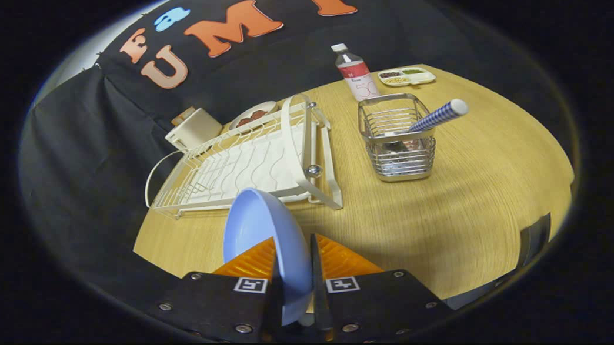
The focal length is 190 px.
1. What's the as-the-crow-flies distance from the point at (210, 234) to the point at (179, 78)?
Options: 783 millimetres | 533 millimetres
783 millimetres
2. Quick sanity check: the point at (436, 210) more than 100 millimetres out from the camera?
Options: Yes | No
Yes
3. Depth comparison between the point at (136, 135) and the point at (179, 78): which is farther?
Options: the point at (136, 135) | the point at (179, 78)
the point at (136, 135)
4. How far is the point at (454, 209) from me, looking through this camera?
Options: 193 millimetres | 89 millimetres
193 millimetres
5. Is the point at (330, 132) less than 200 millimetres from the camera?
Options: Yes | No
No
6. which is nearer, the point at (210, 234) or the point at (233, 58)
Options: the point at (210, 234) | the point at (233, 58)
the point at (210, 234)
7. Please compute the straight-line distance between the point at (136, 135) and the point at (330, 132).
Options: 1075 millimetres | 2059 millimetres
1075 millimetres
